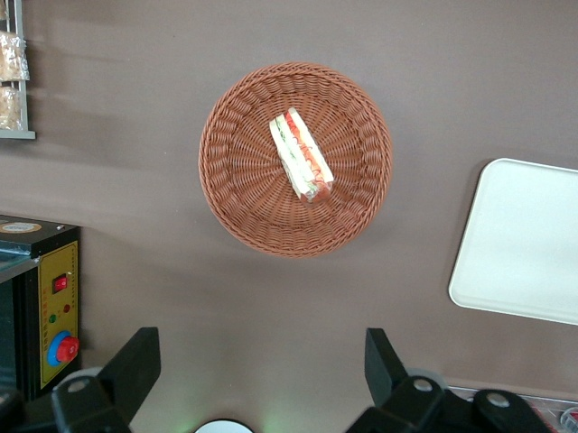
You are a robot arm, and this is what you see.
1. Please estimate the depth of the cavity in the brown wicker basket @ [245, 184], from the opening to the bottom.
roughly 47 mm
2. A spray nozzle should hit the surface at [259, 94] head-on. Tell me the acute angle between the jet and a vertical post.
roughly 57 deg
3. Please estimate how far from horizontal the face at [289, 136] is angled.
roughly 44 deg
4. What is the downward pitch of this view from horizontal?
roughly 78 deg
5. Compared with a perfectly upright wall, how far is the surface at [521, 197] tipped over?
roughly 89 deg
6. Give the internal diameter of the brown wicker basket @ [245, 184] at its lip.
roughly 274 mm
